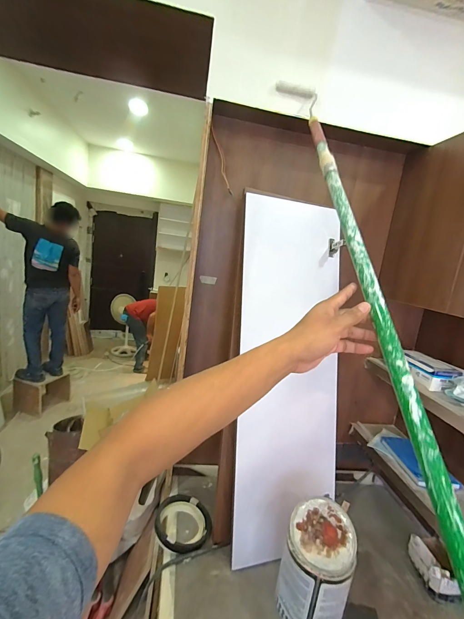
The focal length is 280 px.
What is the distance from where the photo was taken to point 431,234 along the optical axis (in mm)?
865

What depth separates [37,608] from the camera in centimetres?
19.2

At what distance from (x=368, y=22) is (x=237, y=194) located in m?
0.59

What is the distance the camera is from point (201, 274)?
1.00 meters

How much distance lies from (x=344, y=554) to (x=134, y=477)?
26.24 inches

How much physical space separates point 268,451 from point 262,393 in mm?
586

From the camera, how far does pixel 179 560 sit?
0.81 metres

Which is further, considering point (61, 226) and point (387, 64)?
point (61, 226)

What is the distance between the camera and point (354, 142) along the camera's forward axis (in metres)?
0.95

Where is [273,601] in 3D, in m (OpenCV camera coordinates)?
(0.108, 0.753, 0.733)

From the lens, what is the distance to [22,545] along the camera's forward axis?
0.704 ft

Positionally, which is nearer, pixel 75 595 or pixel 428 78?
pixel 75 595

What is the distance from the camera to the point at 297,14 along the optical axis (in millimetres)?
773

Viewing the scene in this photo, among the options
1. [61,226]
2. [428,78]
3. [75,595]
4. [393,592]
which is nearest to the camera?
[75,595]

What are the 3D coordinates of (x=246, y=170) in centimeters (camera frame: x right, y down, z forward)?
(4.7, -46.3, 94.2)

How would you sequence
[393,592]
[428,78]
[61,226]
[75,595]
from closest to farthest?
[75,595] < [393,592] < [428,78] < [61,226]

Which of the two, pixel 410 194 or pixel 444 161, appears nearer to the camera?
pixel 444 161

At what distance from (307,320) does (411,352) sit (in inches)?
32.48

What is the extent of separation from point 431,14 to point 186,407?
1.25m

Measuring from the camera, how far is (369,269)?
45.5cm

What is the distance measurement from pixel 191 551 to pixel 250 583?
0.18 metres

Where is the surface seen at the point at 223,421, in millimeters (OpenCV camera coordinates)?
(-11, 140, 356)

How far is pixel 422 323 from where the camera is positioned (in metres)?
1.13
